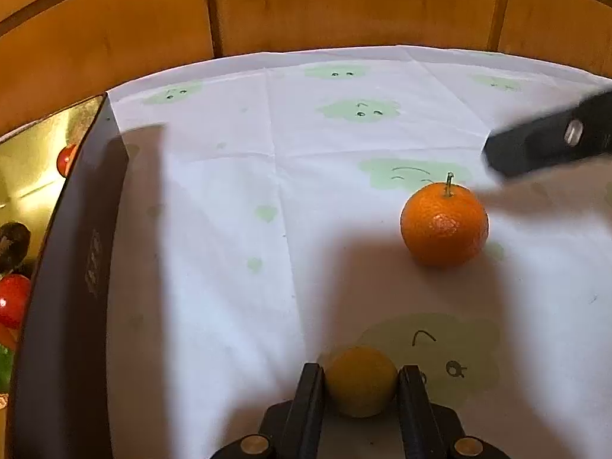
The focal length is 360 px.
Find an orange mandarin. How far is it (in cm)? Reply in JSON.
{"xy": [445, 225], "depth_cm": 14.6}
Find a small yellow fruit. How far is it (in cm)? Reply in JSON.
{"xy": [362, 381], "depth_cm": 11.1}
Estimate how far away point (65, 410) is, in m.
0.078
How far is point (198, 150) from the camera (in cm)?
22.1
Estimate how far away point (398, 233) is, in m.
0.180
